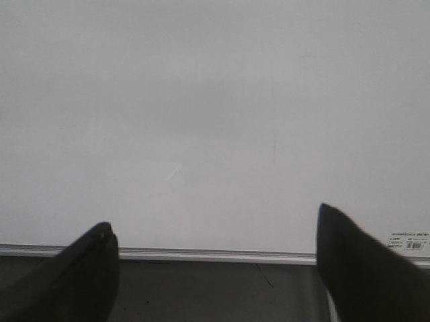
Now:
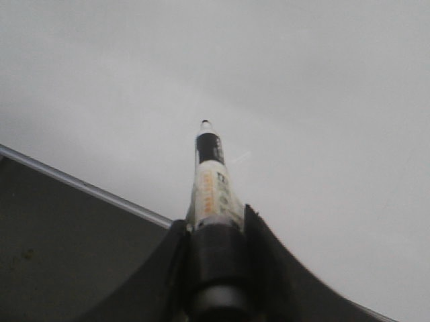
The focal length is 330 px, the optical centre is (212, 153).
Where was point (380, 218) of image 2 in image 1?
[274, 159]
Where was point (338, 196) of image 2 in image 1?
[230, 154]
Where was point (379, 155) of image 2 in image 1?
[245, 100]
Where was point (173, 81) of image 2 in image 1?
[24, 97]
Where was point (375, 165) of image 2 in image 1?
[246, 111]
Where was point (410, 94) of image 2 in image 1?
[244, 33]
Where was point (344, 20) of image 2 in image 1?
out of view
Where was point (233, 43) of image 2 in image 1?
[66, 37]
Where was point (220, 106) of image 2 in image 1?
[83, 106]
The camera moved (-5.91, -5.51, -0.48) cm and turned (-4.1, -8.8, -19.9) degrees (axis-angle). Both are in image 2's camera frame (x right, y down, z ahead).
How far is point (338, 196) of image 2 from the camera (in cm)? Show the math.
Same point in image 1: (230, 154)
Lens distortion: small
Corrected for the turn = (230, 154) rotated by (4.1, 8.8, 19.9) degrees = (283, 146)
Shift in x = 283 - 338 = -55 px
Pixels from centre = 283 - 212 = 71 px
Depth = (focal length × move right - pixels from centre × move ahead) / shift = (330 × (-5.91) - 71 × (-0.48)) / (-55) = (-1950.3 - (-34.08)) / (-55) = -1916.22 / (-55) = 34.8 cm
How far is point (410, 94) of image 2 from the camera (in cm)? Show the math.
Same point in image 1: (244, 33)
Lens distortion: small
Corrected for the turn = (244, 33) rotated by (4.1, 8.8, 19.9) degrees = (343, 29)
Shift in x = 343 - 410 = -67 px
Pixels from centre = 343 - 212 = 131 px
Depth = (focal length × move right - pixels from centre × move ahead) / shift = (330 × (-5.91) - 131 × (-0.48)) / (-67) = (-1950.3 - (-62.88)) / (-67) = -1887.42 / (-67) = 28.2 cm
